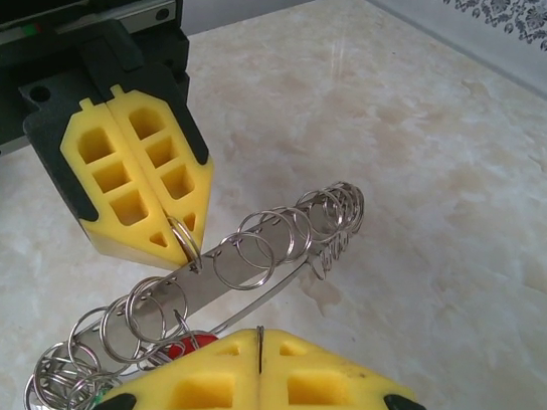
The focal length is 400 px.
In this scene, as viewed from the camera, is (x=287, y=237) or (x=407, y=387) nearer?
(x=287, y=237)

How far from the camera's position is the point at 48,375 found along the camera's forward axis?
0.135 m

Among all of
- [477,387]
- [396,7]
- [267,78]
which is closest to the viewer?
[477,387]

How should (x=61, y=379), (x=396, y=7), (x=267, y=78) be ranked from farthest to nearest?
(x=396, y=7)
(x=267, y=78)
(x=61, y=379)

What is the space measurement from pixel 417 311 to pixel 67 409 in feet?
0.952

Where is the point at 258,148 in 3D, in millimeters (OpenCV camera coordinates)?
(-18, -69, 484)

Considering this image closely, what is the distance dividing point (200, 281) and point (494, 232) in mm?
355

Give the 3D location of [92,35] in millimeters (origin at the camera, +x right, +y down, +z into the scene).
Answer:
(-62, -58, 132)

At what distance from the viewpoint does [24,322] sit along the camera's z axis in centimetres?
33.7

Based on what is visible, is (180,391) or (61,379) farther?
(61,379)

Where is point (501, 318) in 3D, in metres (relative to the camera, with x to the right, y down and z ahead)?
(0.194, 0.096, 0.342)

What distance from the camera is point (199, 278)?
0.469ft

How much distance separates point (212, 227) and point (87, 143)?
0.279 metres

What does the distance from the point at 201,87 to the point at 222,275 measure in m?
0.474

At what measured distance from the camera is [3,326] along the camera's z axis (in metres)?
0.335

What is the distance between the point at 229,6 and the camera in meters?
0.744

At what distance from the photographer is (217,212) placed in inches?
16.48

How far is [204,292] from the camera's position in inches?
5.69

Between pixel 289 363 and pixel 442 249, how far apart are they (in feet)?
1.151

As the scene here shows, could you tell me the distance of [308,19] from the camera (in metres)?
0.709

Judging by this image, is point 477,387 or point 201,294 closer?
point 201,294

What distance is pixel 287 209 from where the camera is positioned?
158 mm

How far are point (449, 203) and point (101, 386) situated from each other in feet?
1.267
